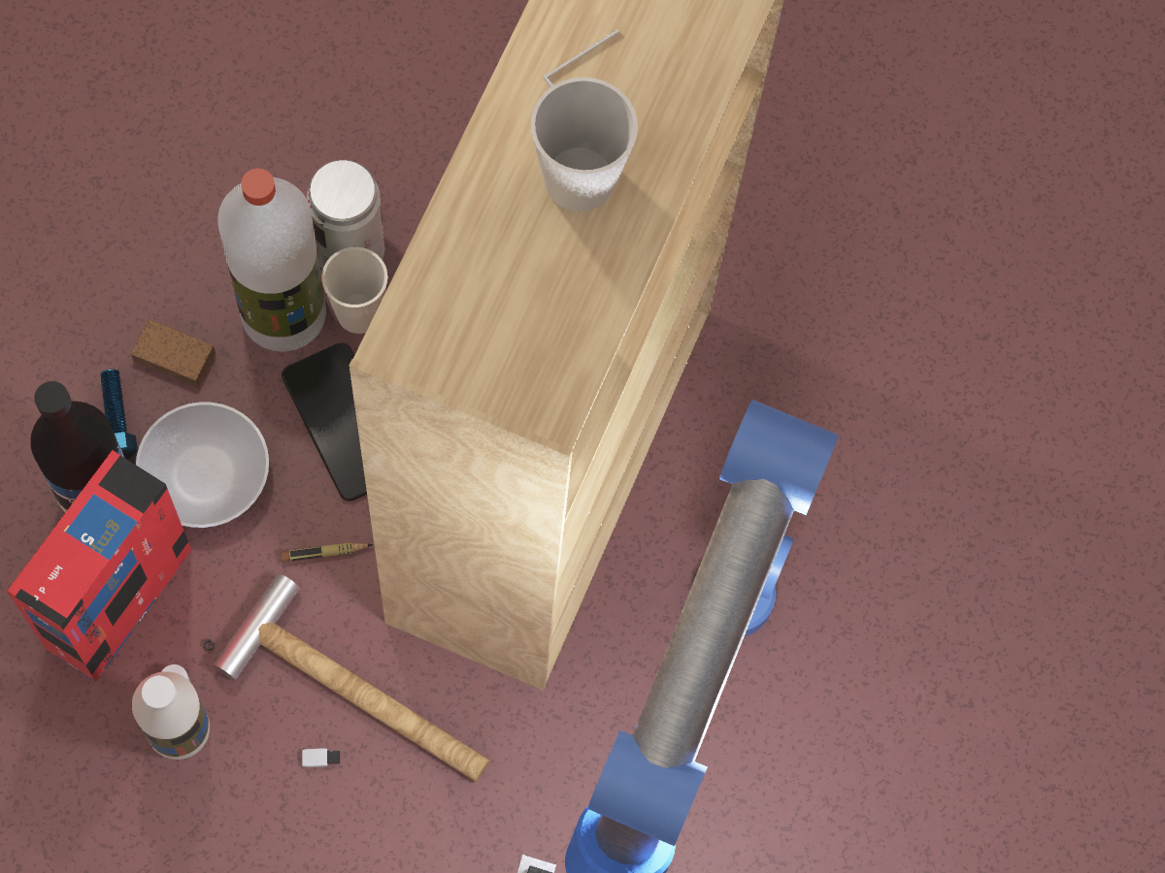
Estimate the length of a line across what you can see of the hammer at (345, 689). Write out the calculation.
Actual span ≈ 27.5 cm
Edges: (246, 619), (476, 781)
Span in the image = √((476 − 246)² + (781 − 619)²) = 281 px
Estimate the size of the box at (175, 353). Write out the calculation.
Actual span ≈ 7.6 cm
Edges: (139, 339), (207, 367)
Span in the image = √((207 − 139)² + (367 − 339)²) = 74 px
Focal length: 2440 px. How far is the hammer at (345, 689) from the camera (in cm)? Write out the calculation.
Depth = focal length × actual span ÷ span in the image = 2440 × 27.5 ÷ 281 = 238.8 cm
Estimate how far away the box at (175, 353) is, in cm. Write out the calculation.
Depth = focal length × actual span ÷ span in the image = 2440 × 7.6 ÷ 74 = 250.6 cm
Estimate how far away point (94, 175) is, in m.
2.56
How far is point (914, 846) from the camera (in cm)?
236.1
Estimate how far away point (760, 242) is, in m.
2.56
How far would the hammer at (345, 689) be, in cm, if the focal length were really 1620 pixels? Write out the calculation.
Depth = focal length × actual span ÷ span in the image = 1620 × 27.5 ÷ 281 = 158.5 cm
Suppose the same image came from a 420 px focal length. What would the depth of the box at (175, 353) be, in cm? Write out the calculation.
Depth = focal length × actual span ÷ span in the image = 420 × 7.6 ÷ 74 = 43.1 cm
